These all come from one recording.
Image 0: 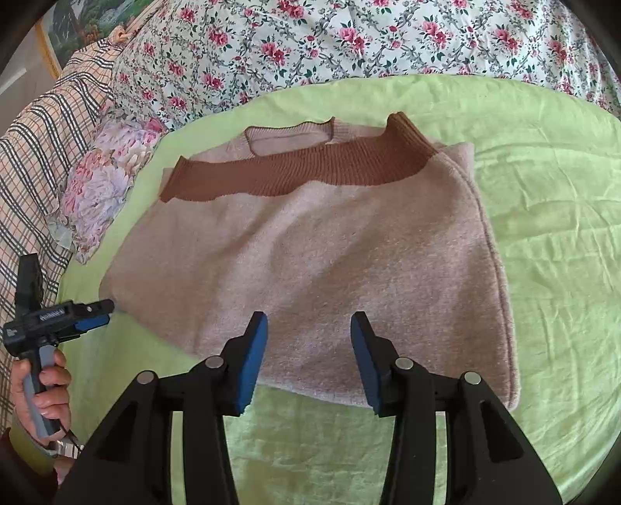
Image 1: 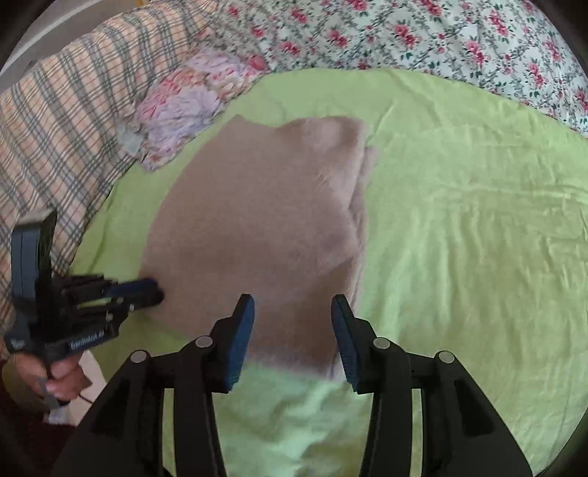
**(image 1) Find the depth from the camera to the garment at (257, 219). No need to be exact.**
0.19 meters, roughly.

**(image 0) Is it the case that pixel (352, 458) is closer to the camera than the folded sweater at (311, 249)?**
Yep

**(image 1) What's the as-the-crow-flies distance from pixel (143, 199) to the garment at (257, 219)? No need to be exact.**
Best guess: 0.33 meters.

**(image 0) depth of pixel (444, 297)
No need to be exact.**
Pixel (444, 297) sits about 0.14 meters away.

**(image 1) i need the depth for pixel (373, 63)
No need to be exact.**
Around 0.35 meters.

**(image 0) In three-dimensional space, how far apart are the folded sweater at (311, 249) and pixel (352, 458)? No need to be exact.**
The distance is about 0.16 meters.

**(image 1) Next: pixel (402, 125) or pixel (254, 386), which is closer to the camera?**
Pixel (254, 386) is the nearer one.

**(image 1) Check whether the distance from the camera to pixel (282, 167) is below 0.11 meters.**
Nope

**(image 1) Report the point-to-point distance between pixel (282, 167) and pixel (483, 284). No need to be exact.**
About 0.22 meters.

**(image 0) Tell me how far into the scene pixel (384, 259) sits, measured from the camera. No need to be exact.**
That's 0.17 meters.

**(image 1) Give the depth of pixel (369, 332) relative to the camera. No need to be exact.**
Roughly 0.08 meters.

